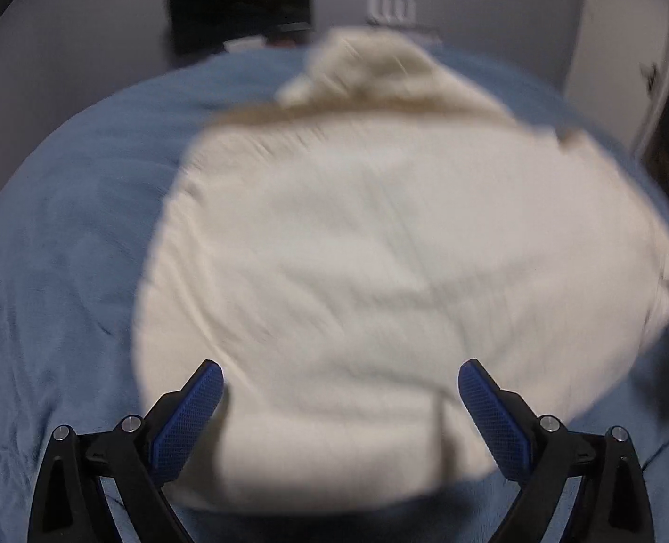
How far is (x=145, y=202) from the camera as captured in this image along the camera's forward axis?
0.769 feet

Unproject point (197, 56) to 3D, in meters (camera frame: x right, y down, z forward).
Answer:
(-0.725, -1.143, 1.091)

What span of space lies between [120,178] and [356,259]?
0.980ft

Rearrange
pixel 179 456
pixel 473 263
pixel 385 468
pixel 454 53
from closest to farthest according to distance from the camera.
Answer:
pixel 179 456, pixel 385 468, pixel 473 263, pixel 454 53

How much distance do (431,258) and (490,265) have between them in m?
0.035

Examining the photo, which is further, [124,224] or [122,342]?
[124,224]

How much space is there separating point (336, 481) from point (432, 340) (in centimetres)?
8.0

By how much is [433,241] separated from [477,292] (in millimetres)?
37

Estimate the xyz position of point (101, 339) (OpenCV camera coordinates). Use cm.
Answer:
(-17.6, 4.9, 16.3)

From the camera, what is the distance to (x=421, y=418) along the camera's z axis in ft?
0.379

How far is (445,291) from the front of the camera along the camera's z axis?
0.140 m

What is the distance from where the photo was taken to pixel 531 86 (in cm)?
42.4

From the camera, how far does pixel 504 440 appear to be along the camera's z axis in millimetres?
65

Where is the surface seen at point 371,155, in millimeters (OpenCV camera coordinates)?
(25, -83, 194)

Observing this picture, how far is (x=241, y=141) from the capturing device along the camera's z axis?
0.207m

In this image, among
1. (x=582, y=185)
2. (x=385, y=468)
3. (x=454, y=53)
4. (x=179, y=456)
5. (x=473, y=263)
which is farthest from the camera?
(x=454, y=53)

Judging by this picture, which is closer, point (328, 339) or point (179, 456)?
point (179, 456)

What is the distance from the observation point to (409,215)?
0.536ft

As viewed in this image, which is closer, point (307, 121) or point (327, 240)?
point (327, 240)

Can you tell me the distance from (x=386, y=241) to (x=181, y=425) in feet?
0.423

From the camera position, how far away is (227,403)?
0.393ft

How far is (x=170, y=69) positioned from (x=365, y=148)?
5.463 ft

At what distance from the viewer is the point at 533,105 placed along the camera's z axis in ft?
1.210
